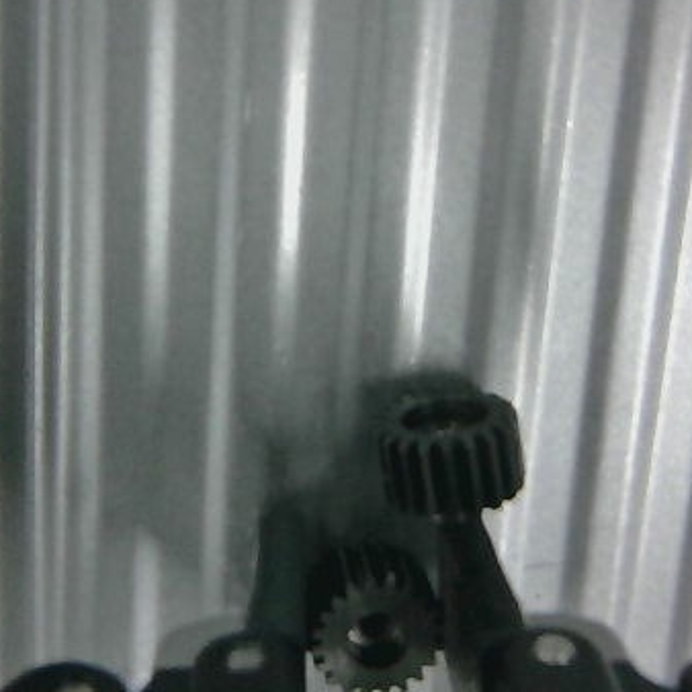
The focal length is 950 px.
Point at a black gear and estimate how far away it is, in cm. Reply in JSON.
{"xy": [371, 596], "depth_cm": 14.1}
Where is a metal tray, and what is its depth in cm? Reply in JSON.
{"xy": [326, 68], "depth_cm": 14.7}
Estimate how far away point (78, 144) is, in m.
0.148
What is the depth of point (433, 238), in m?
0.153
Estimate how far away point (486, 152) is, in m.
0.151
